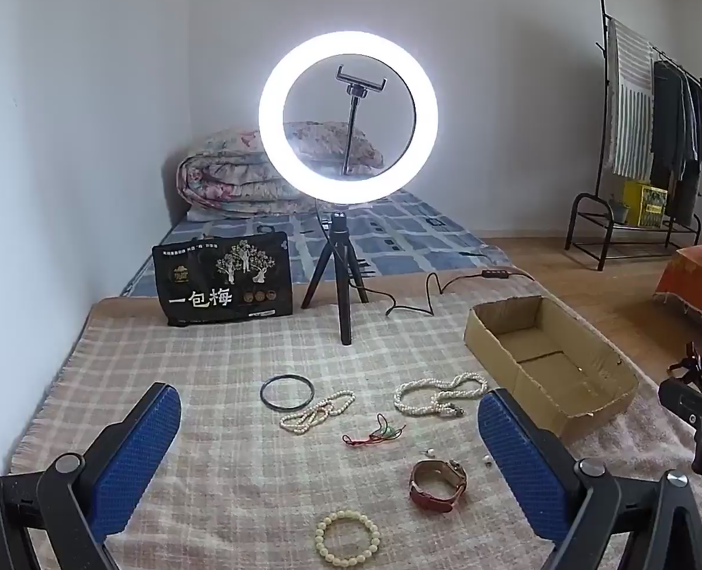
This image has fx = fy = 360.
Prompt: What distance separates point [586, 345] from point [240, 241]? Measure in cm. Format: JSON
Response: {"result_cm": 58.7}

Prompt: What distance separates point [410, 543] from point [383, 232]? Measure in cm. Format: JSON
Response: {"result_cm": 93.2}

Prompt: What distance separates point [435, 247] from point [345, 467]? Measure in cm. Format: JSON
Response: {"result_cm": 76.5}

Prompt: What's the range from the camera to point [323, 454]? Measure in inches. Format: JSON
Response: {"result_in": 14.4}

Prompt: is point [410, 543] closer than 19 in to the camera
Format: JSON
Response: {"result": true}

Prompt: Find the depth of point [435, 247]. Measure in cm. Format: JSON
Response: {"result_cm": 100.8}

